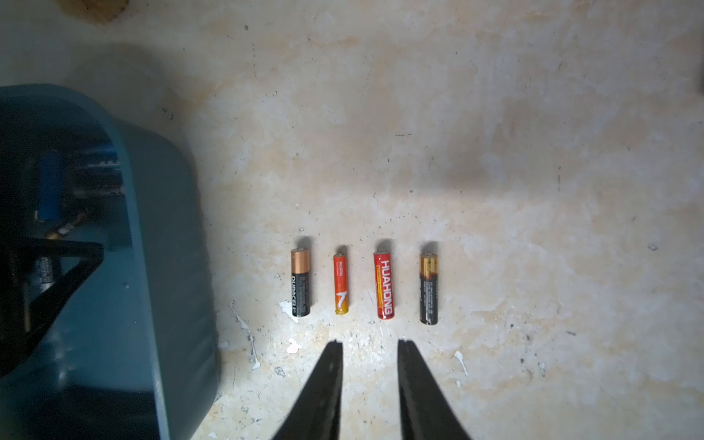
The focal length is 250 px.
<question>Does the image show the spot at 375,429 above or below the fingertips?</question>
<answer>below</answer>
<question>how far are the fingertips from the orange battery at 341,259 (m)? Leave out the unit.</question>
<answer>0.099</answer>
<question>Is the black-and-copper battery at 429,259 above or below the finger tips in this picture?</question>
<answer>above</answer>
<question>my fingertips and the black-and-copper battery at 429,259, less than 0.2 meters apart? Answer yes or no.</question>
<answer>yes</answer>
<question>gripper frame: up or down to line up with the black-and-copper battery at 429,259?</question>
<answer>down</answer>
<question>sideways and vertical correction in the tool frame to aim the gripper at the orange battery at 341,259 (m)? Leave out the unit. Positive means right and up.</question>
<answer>(-0.018, -0.024)</answer>
